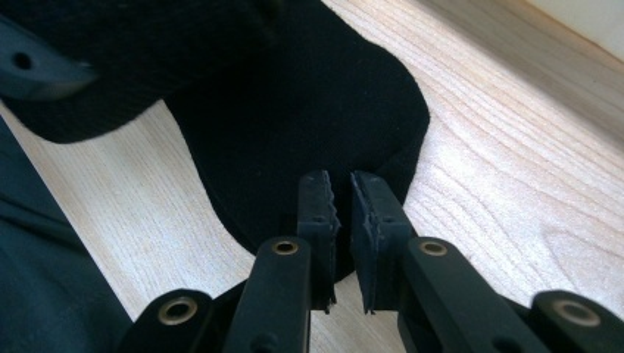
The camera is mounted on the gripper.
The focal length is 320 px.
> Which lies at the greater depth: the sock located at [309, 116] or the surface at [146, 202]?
The surface at [146, 202], I'd say.
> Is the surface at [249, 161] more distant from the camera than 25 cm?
No.
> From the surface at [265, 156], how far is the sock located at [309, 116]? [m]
The distance is about 0.020 m.
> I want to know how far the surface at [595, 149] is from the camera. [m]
0.106 m.
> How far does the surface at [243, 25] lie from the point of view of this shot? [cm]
6.4 cm.
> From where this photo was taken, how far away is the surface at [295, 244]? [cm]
About 6.8 cm from the camera.
